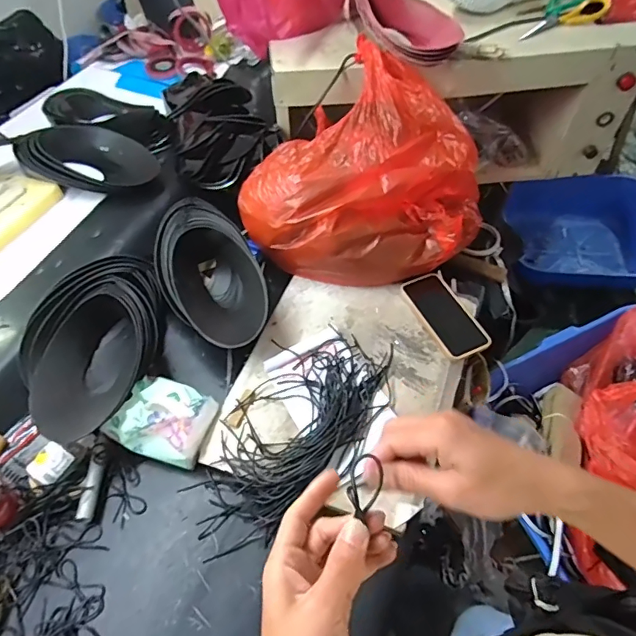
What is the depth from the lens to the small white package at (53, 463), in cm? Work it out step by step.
Edge pixels: (63, 448), (34, 482)
Actual size across the line of sight ≈ 6.2 cm
Size in the image = √((63 - 34)² + (482 - 448)²) = 45 px
Focal length ≈ 480 px
Depth = focal length · actual size / size in the image = 480 · 6.2 / 45 = 66.1 cm
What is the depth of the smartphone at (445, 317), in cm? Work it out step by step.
Edge pixels: (415, 278), (474, 353)
Actual size across the line of sight ≈ 15.8 cm
Size in the image = √((474 - 415)² + (353 - 278)²) = 95 px
Depth = focal length · actual size / size in the image = 480 · 15.8 / 95 = 79.8 cm
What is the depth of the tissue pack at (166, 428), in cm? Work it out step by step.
Edge pixels: (100, 428), (194, 466)
Actual size across the line of sight ≈ 14.3 cm
Size in the image = √((194 - 100)² + (466 - 428)²) = 101 px
Depth = focal length · actual size / size in the image = 480 · 14.3 / 101 = 68.0 cm
